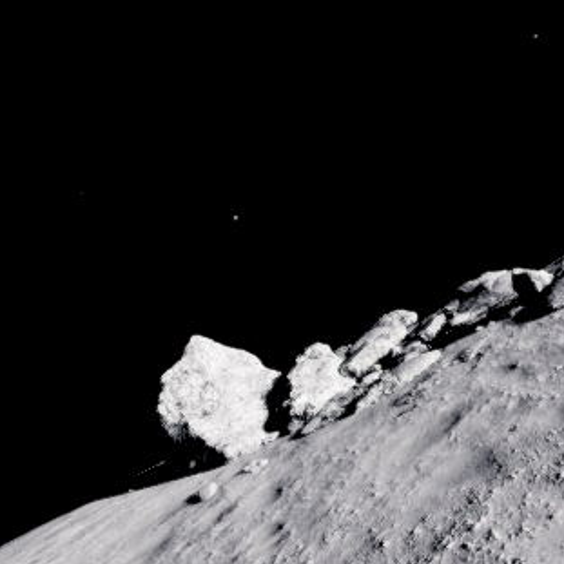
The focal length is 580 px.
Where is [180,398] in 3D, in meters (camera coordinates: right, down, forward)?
(-2.48, 2.94, 14.14)

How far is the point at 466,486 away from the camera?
5.90 meters

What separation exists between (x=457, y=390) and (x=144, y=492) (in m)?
8.46

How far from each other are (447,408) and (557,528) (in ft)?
13.4

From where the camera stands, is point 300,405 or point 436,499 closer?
point 436,499

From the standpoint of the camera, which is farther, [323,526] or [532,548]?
[323,526]

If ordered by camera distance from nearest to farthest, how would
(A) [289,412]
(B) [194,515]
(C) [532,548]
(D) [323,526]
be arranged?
1. (C) [532,548]
2. (D) [323,526]
3. (B) [194,515]
4. (A) [289,412]

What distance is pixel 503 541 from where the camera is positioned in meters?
4.61

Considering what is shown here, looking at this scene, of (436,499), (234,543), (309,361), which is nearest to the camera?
(436,499)

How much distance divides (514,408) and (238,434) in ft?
23.3

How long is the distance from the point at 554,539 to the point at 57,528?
13.2m

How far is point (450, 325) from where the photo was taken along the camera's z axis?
12.8m

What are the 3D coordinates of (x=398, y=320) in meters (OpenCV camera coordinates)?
(3.24, 1.16, 16.07)

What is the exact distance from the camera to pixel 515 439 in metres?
6.34

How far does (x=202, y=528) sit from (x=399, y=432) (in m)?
3.62

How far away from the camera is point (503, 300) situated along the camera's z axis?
12.8 metres

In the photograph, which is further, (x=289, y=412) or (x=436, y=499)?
(x=289, y=412)

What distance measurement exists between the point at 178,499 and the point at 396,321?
757cm

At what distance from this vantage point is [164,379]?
14.7 metres

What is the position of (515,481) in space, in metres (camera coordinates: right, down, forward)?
(2.24, 1.94, 5.44)

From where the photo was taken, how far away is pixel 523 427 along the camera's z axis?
6.56m

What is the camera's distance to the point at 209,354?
1505cm

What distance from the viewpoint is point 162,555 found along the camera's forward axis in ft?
29.3
